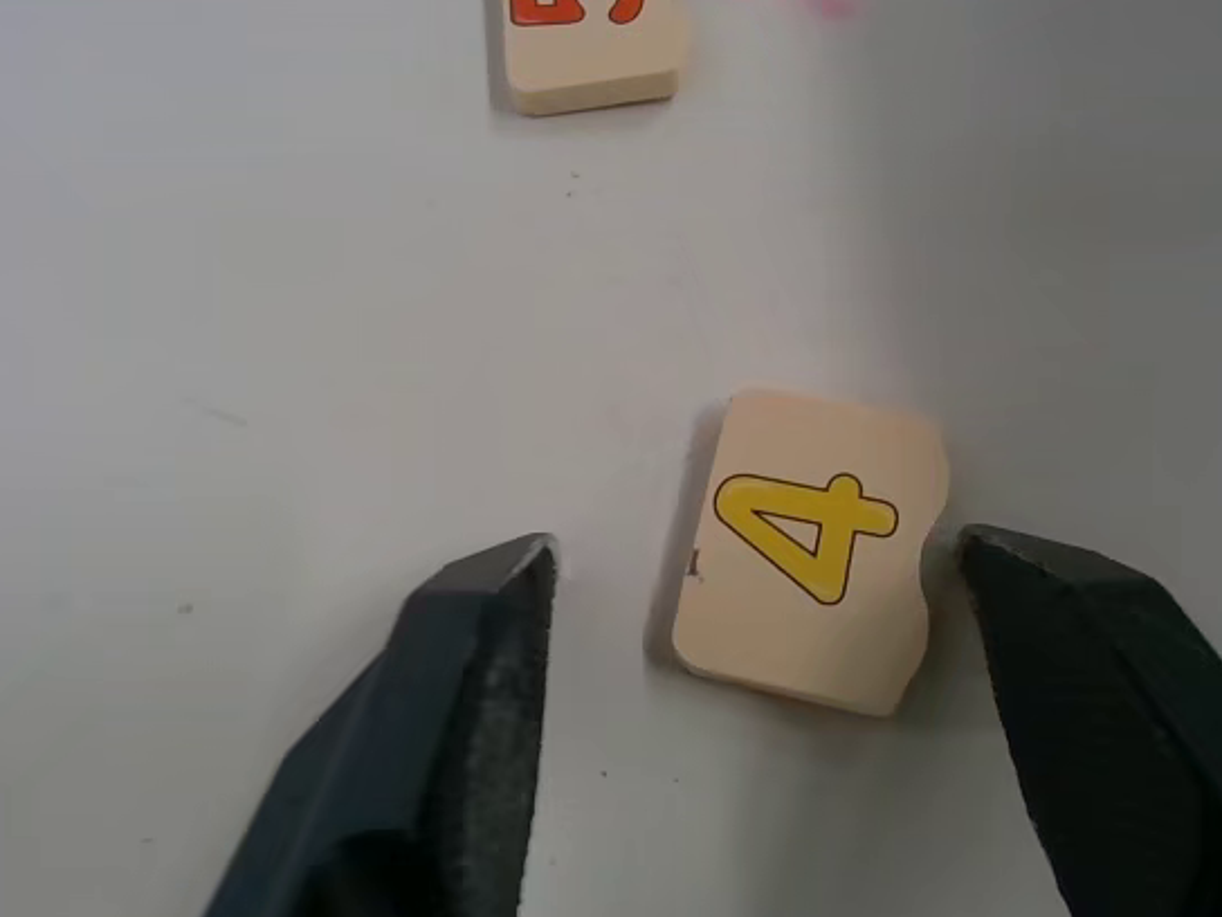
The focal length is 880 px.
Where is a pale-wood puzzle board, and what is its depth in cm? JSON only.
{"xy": [800, 603], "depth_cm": 9.6}
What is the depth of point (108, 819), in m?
0.092
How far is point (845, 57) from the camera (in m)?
0.133
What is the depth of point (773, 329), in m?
0.115
